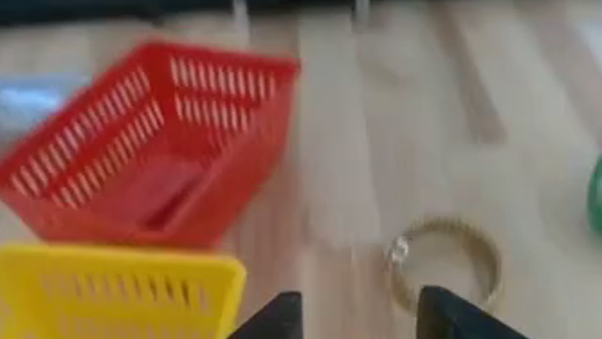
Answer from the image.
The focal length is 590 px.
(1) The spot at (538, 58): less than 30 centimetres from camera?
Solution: no
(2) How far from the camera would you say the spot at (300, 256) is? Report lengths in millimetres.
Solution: about 305 millimetres
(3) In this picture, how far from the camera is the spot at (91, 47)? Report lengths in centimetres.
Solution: about 50.8 centimetres
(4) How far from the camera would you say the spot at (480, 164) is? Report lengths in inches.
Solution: about 13.8 inches
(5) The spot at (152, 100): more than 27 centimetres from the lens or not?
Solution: yes
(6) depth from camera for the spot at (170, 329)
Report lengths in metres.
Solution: about 0.252 metres
